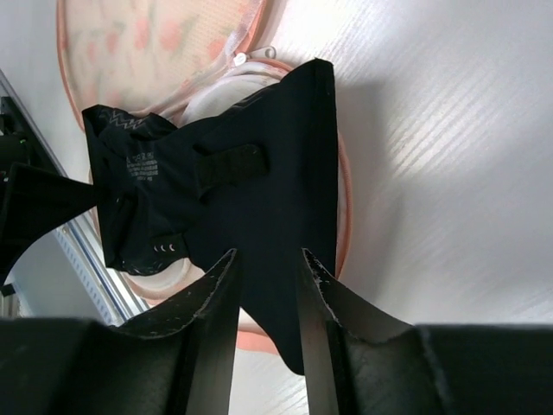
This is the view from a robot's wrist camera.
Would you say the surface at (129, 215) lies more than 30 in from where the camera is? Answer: No
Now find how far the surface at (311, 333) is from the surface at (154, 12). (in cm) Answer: Close to 28.9 cm.
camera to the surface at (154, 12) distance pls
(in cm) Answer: Depth: 27.4 cm.
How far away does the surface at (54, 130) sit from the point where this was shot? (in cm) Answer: Approximately 45.5 cm.
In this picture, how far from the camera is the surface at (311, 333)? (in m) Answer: 0.090 m or so.
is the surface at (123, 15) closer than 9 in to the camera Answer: No
